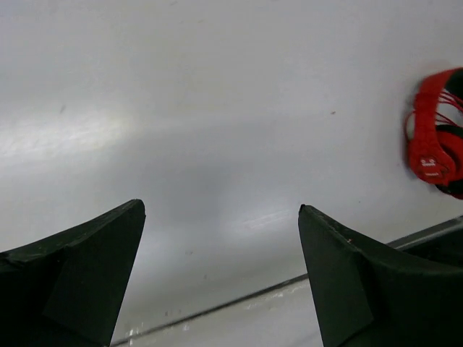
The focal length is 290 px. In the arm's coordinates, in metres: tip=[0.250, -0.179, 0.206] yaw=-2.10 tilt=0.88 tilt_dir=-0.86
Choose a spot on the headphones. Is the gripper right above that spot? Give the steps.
Headphones: at (435, 148)
Going straight down, the gripper lands at: (165, 179)
Gap right in the image ≈ 0.363 m
Gap up in the image ≈ 0.042 m
Image right, in the arm's axes = (cos(yaw), sin(yaw)) = (cos(-2.10), sin(-2.10)) = (-0.505, -0.863)
Image up, in the arm's axes = (-sin(yaw), cos(yaw)) = (0.863, -0.505)
Move = gap right · image right + gap up · image up = 0.363 · (-0.505, -0.863) + 0.042 · (0.863, -0.505) = (-0.147, -0.334) m
Goal = tip + move = (0.250, -0.179) + (-0.147, -0.334) = (0.103, -0.513) m
Length of the move = √((-0.147)² + (-0.334)²) = 0.365 m
Lined up (within 0.02 m)? 0.365 ≥ 0.02, so no
